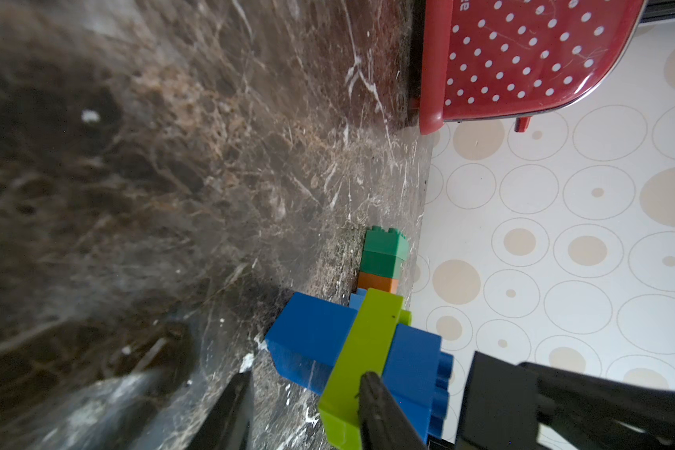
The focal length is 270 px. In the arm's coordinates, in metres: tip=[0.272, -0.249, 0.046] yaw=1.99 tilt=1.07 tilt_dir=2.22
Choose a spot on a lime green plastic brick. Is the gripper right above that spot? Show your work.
Lime green plastic brick: at (364, 351)
Going straight down, the gripper lands at: (229, 351)
Offset right in the picture ≈ 0.031 m
Offset up in the picture ≈ -0.003 m
Picture right, in the arm's axes = (cos(yaw), sin(yaw)) = (cos(1.99), sin(1.99)) = (-0.407, 0.913)
Picture up, in the arm's axes = (-sin(yaw), cos(yaw)) = (-0.913, -0.407)
Move = offset right × picture right + offset up × picture up = 0.031 × (-0.407, 0.913) + (-0.003) × (-0.913, -0.407) = (-0.010, 0.030) m
Goal = tip + move = (0.272, -0.249) + (-0.010, 0.030) = (0.262, -0.219) m
Length of the move = √((-0.010)² + 0.030²) = 0.032 m
Lined up (within 0.02 m)? 0.032 ≥ 0.02, so no
